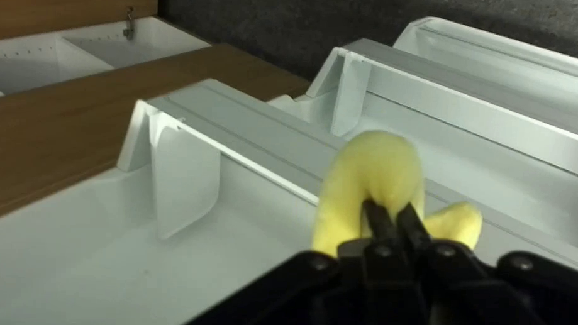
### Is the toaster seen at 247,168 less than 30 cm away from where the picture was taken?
I can't see the toaster here.

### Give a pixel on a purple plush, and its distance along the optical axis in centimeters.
I don't see a purple plush.

### Along the viewing direction, how far away is the point at 292,16? Use centimeters.
Its depth is about 153.3 cm.

### How far does the camera sit from the thin divider seen at 185,178? Use centimeters.
It's roughly 46.5 cm from the lens.

### the depth at the point at 250,287? Use centimeters.
The camera is 11.0 cm from the point at 250,287.

